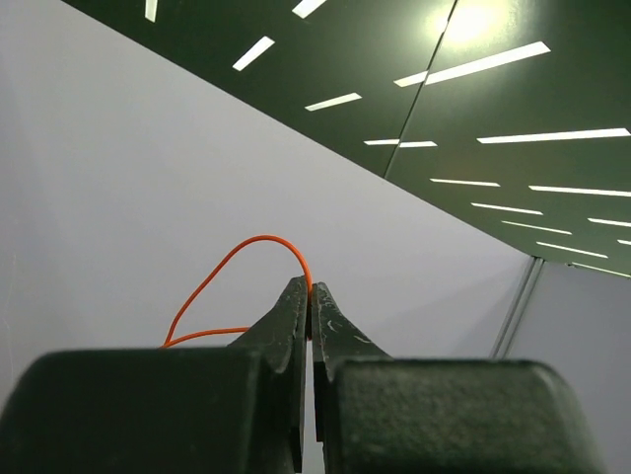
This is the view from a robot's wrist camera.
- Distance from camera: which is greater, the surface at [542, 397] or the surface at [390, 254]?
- The surface at [390, 254], it's more distant.
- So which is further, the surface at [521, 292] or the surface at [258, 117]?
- The surface at [521, 292] sits farther back.
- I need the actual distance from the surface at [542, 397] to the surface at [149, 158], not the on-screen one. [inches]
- About 24.7 in apart.
